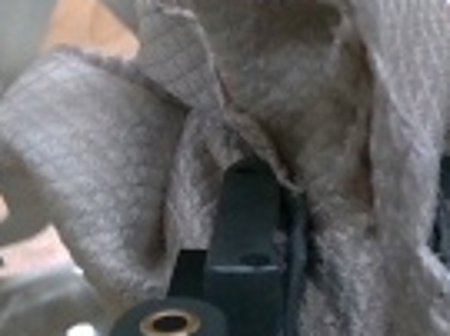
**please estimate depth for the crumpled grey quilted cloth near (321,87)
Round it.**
9 cm.

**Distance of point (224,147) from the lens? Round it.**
10 cm.

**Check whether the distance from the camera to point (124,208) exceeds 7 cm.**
Yes.

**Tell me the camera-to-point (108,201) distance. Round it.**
10 cm.

